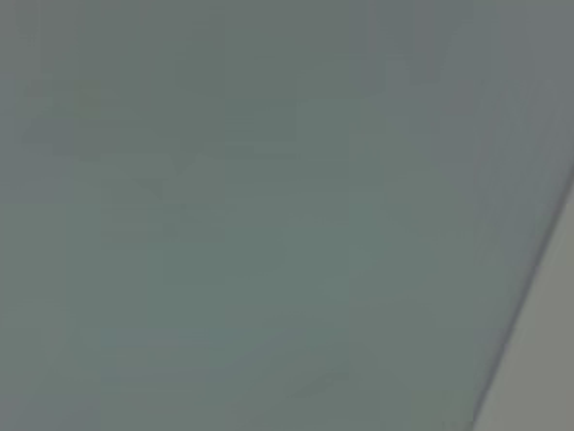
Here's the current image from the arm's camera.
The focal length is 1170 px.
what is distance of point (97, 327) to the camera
41.9cm
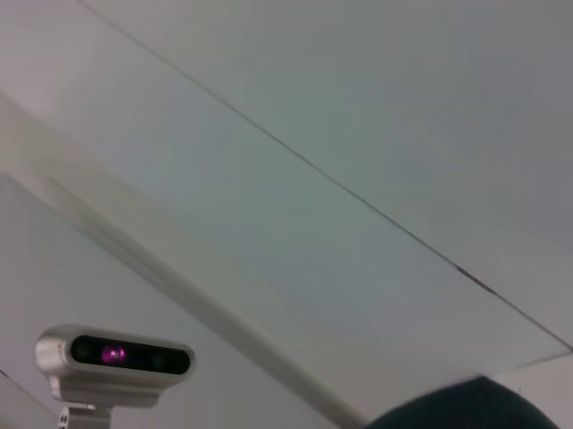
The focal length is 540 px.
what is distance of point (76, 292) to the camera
118.0cm
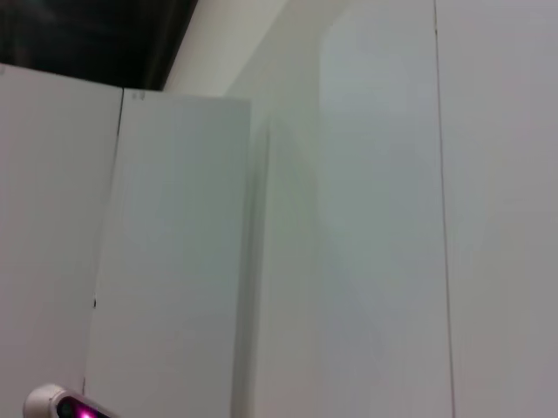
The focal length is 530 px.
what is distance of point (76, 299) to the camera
126.2cm
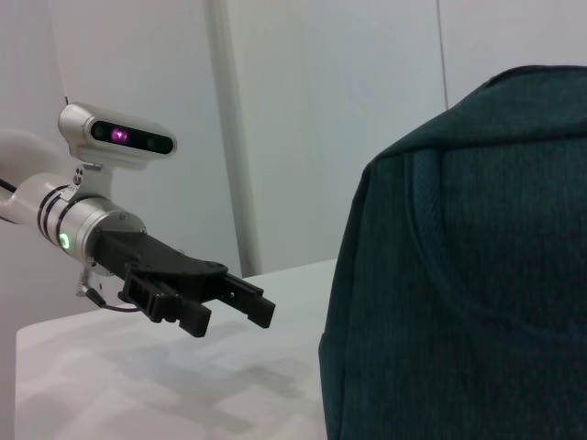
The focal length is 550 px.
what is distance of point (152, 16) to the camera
129.4cm
